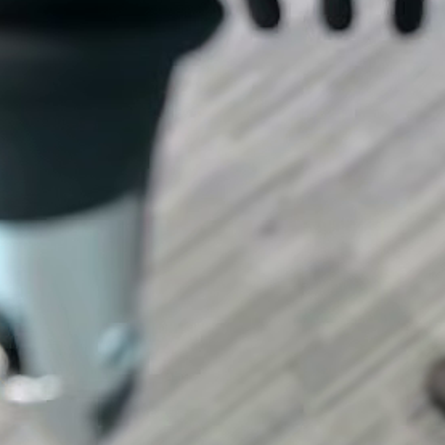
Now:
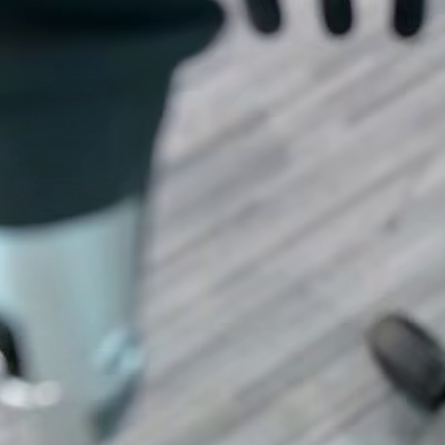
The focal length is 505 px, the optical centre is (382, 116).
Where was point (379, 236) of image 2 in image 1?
[248, 250]
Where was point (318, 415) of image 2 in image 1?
[189, 422]
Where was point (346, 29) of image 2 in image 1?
on the gripper
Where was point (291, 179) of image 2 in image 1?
[170, 201]
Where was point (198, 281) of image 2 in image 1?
hidden
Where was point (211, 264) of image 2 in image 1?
hidden
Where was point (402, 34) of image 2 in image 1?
on the gripper
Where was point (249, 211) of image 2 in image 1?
hidden
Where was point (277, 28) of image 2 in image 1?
on the gripper
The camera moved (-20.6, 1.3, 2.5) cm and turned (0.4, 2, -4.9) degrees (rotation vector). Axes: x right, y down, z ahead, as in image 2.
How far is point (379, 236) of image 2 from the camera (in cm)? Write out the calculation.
In image 1: (248, 250)
Lens distortion: small
Without the rotation = (248, 250) rotated by (-0.4, -2, 4.9) degrees = (217, 242)
Shift in x = 217 - 379 = -162 px
Pixels from centre = 217 - 382 = -165 px
Depth = (focal length · move right - pixels from centre · move ahead) / shift = (505 · (-20.6) - (-165) · 2.5) / (-162) = (-10403 - (-412.5)) / (-162) = -9990.5 / (-162) = 61.7 cm
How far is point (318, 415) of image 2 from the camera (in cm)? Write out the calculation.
In image 1: (189, 422)
Lens distortion: small
Without the rotation = (189, 422) rotated by (-0.4, -2, 4.9) degrees = (141, 413)
Shift in x = 141 - 318 = -177 px
Pixels from centre = 141 - 382 = -241 px
Depth = (focal length · move right - pixels from centre · move ahead) / shift = (505 · (-20.6) - (-241) · 2.5) / (-177) = (-10403 - (-602.5)) / (-177) = -9800.5 / (-177) = 55.4 cm
